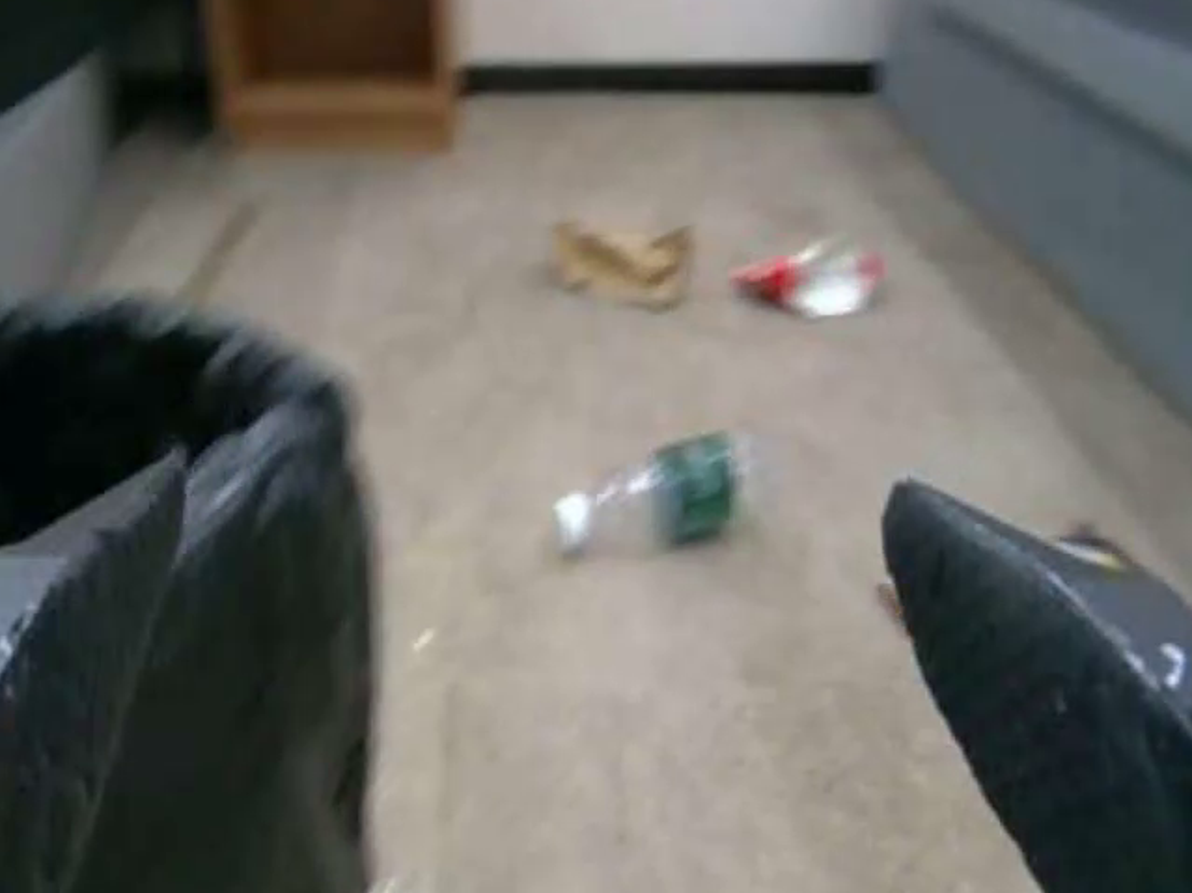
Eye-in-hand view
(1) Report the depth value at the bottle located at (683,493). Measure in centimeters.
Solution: Its depth is about 75.4 cm.
